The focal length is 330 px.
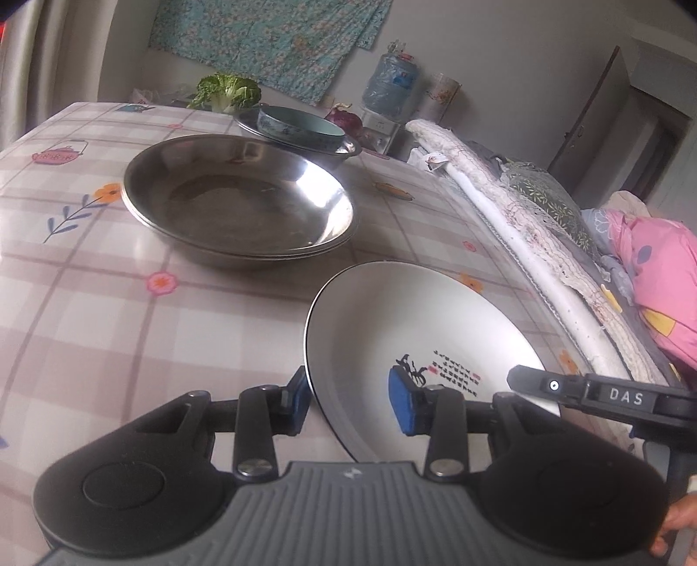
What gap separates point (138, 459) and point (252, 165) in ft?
0.963

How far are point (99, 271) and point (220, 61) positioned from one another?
203.5 centimetres

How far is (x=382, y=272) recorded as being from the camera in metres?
0.210

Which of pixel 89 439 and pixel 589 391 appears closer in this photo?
pixel 89 439

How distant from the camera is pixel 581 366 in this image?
314 mm

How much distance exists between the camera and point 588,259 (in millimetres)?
504

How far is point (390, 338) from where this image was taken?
7.73 inches

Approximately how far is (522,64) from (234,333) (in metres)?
2.628

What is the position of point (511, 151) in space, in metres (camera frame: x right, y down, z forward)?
(1.263, -1.149, 2.156)

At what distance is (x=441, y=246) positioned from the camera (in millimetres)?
371

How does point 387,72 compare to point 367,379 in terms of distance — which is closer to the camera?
point 367,379

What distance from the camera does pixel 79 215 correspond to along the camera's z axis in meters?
0.183

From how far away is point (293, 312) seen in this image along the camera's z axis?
0.207m

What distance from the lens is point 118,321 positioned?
148mm

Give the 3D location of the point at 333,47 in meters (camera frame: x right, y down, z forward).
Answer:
(-0.113, -1.550, 1.578)

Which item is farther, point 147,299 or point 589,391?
point 147,299
